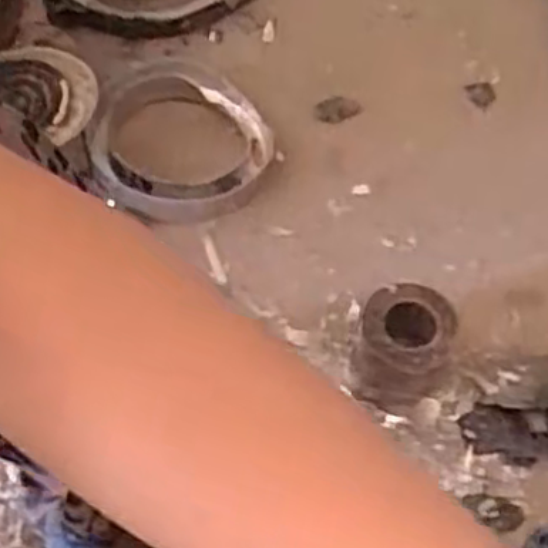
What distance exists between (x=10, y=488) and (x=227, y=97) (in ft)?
1.57

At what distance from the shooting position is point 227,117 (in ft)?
3.37

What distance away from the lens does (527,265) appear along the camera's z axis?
97.3 centimetres

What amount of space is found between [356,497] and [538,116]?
0.90m

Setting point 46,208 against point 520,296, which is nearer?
point 46,208

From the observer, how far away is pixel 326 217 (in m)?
0.99

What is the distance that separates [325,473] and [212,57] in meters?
0.92

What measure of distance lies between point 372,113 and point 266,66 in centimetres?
13.7

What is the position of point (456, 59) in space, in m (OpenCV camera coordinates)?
(0.216, -0.256, 1.109)

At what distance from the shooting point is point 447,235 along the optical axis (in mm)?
990

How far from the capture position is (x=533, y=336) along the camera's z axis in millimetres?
928

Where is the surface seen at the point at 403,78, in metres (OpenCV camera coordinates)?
(0.149, -0.226, 1.073)

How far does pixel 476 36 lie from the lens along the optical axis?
1125mm

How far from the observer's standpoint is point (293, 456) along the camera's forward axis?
24.3cm

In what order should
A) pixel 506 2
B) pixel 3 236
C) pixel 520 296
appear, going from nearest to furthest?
pixel 3 236, pixel 520 296, pixel 506 2

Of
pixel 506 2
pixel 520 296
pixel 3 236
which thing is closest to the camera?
pixel 3 236

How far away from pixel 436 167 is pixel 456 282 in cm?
14.3

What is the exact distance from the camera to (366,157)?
1025 millimetres

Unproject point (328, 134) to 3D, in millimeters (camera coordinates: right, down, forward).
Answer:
(60, -155, 1029)

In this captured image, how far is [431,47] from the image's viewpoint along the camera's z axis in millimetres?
1113

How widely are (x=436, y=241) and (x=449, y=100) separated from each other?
0.19 metres

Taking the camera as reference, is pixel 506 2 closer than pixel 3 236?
No
